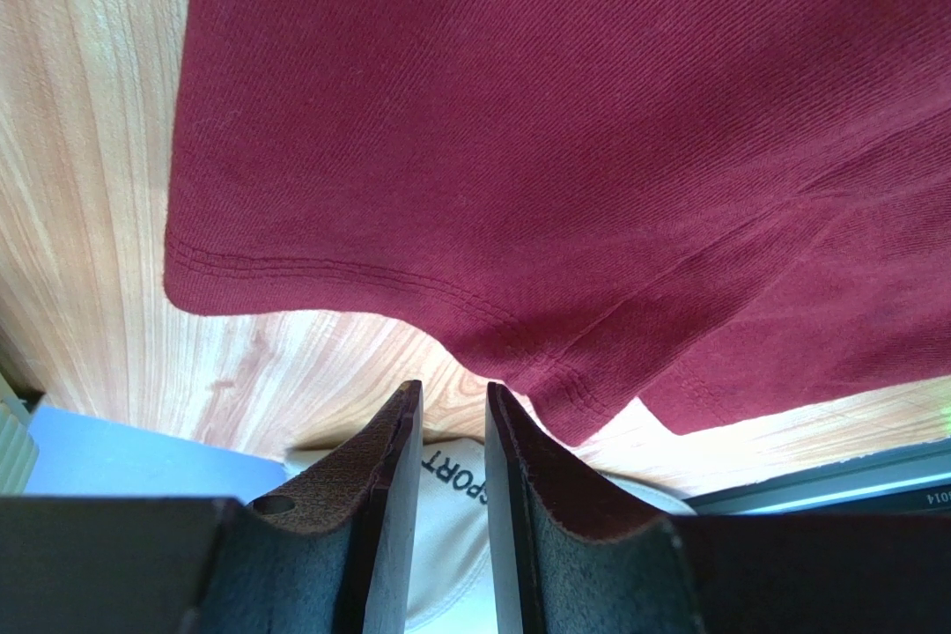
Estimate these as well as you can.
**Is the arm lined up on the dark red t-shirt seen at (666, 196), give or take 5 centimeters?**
No.

